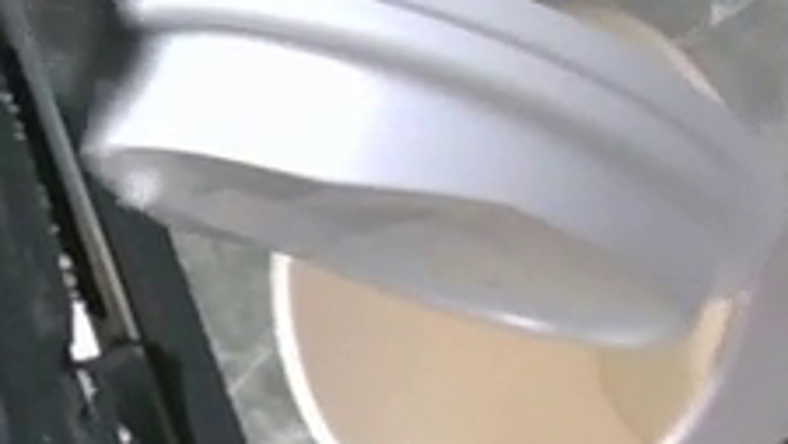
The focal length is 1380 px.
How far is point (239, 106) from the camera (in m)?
0.140
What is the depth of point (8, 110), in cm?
45.1
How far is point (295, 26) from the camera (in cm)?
13.6
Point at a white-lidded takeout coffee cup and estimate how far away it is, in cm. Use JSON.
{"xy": [569, 309], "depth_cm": 16.7}
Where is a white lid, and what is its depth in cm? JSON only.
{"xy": [379, 117], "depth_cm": 13.6}
